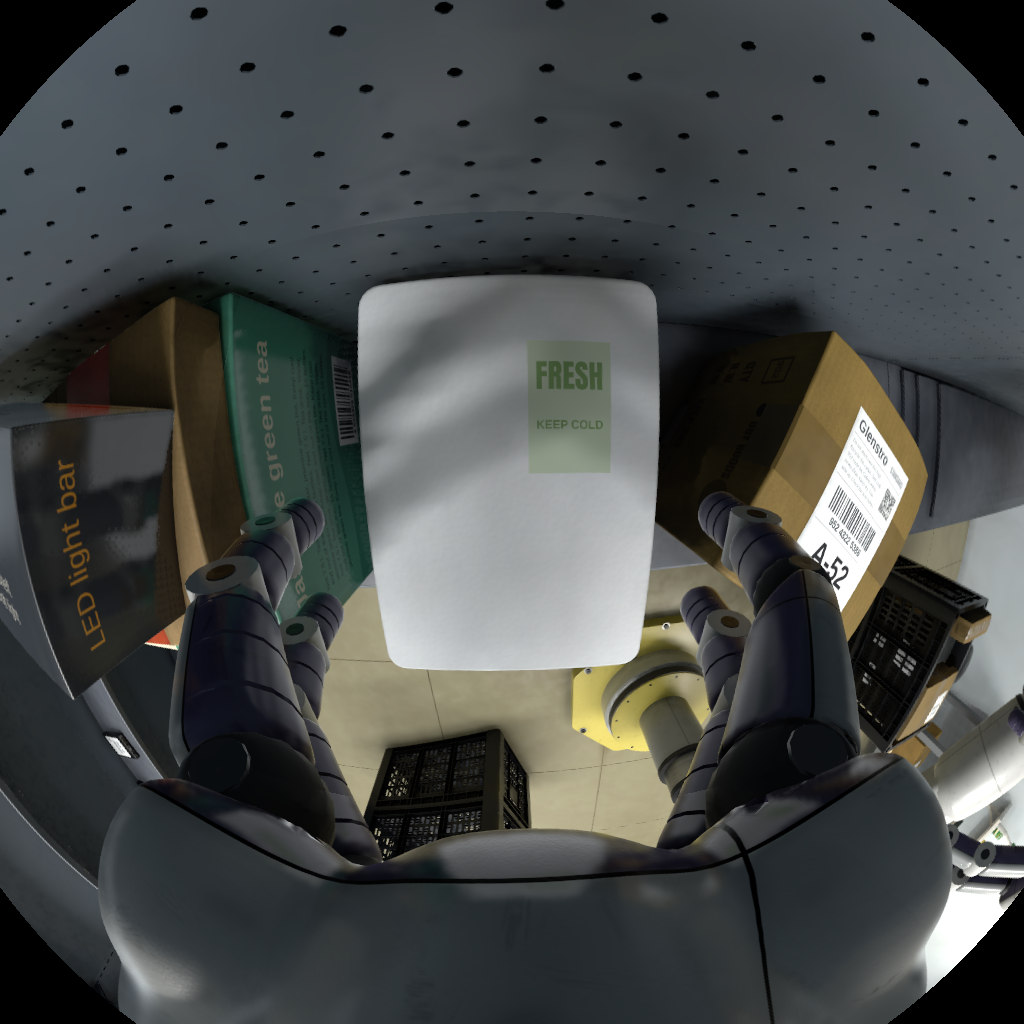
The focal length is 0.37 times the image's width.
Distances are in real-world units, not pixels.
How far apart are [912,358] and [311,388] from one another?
28.75 inches

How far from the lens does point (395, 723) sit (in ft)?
3.98

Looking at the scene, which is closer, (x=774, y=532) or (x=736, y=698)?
(x=736, y=698)

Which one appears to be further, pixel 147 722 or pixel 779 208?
pixel 147 722

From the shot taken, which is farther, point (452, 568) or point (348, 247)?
point (452, 568)

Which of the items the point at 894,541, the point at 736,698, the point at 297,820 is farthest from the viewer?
the point at 894,541

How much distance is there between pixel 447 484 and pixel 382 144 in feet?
0.60

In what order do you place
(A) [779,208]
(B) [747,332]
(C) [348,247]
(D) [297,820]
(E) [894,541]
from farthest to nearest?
1. (B) [747,332]
2. (E) [894,541]
3. (C) [348,247]
4. (A) [779,208]
5. (D) [297,820]

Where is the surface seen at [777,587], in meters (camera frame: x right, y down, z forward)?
(0.079, 0.022, 0.093)

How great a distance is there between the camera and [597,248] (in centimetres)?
18.6

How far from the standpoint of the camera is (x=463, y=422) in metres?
0.22

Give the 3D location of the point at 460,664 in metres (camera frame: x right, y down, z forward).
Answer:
(-0.037, 0.111, 0.261)

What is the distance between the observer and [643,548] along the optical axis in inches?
9.48

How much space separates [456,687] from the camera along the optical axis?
116.6 cm

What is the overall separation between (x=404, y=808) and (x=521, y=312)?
133.2 cm

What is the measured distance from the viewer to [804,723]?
45mm

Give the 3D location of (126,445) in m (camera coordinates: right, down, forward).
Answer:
(-0.162, -0.028, 0.100)

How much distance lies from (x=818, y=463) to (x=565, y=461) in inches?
6.78

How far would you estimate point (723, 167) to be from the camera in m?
0.09

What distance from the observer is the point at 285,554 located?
5.35 inches

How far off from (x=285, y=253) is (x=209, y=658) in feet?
0.63

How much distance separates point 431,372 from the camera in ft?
0.70

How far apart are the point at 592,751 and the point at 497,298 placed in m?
1.52
